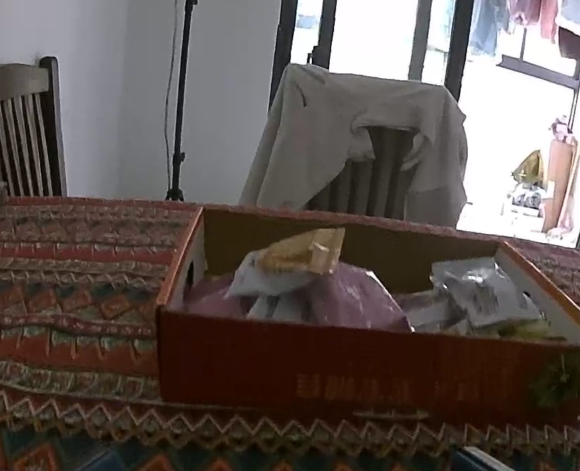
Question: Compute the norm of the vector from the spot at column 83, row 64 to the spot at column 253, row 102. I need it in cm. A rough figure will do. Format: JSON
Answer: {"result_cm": 75}

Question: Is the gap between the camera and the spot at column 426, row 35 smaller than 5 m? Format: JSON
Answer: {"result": true}

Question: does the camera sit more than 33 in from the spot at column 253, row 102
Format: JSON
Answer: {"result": true}

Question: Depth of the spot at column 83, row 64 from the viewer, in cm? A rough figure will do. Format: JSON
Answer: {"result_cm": 144}

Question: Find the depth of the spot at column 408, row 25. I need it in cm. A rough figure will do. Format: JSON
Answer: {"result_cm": 210}

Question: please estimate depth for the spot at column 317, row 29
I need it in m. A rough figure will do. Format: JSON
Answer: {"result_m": 2.02}

